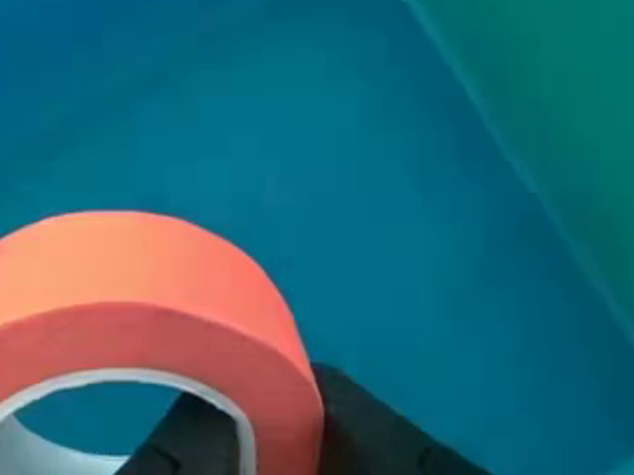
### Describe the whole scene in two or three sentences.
A roll of orange tape with a pale inner core sits at the lower left, partly cut off by the edge of the photo. A dark object, probably part of the gripper, is visible through and beside it at the bottom. The background is a smooth blue surface with a green area at the upper right.

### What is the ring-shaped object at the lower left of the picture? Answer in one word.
Tape

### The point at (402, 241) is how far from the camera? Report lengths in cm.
18.5 cm.

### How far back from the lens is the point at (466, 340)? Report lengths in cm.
18.5 cm.

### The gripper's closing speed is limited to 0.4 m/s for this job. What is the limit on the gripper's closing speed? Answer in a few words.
0.4 m/s

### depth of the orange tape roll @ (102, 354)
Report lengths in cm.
7.2 cm.

